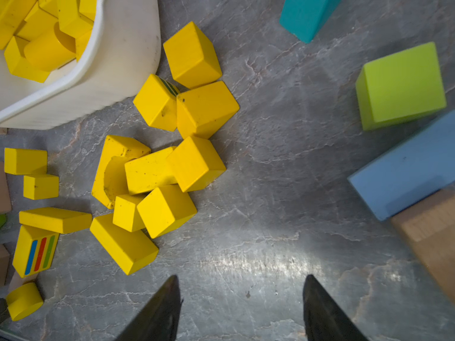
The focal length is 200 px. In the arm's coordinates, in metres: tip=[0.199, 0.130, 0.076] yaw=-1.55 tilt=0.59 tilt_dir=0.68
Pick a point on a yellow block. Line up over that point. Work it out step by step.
Yellow block: pixel (189, 49)
Going straight down, the gripper lands at: (272, 243)
Gap right in the image ≈ -0.056 m
Gap up in the image ≈ 0.135 m
Image right, in the arm's axes = (cos(yaw), sin(yaw)) = (cos(-1.55), sin(-1.55)) = (0.021, -1.000)
Image up, in the arm's axes = (-sin(yaw), cos(yaw)) = (1.000, 0.021)
Move = gap right × image right + gap up × image up = -0.056 × (0.021, -1.000) + 0.135 × (1.000, 0.021) = (0.134, 0.059) m
Goal = tip + move = (0.199, 0.130) + (0.134, 0.059) = (0.333, 0.189) m
Distance to move = √(0.134² + 0.059²) = 0.146 m
Lined up before moving (within 0.02 m)? 0.146 ≥ 0.02, so no
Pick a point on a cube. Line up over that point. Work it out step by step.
Cube: pixel (195, 162)
Going straight down, the gripper lands at: (272, 243)
Gap right in the image ≈ -0.052 m
Gap up in the image ≈ 0.059 m
Image right, in the arm's axes = (cos(yaw), sin(yaw)) = (cos(-1.55), sin(-1.55)) = (0.021, -1.000)
Image up, in the arm's axes = (-sin(yaw), cos(yaw)) = (1.000, 0.021)
Move = gap right × image right + gap up × image up = -0.052 × (0.021, -1.000) + 0.059 × (1.000, 0.021) = (0.058, 0.053) m
Goal = tip + move = (0.199, 0.130) + (0.058, 0.053) = (0.257, 0.183) m
Distance to move = √(0.058² + 0.053²) = 0.079 m
Lined up before moving (within 0.02 m)? 0.079 ≥ 0.02, so no
